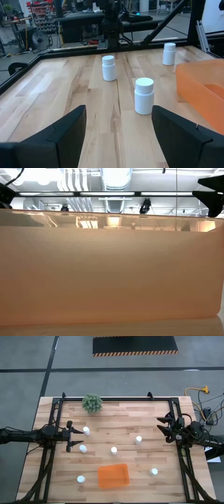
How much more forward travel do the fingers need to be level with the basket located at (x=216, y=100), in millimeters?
131
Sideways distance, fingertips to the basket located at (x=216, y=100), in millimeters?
175 right
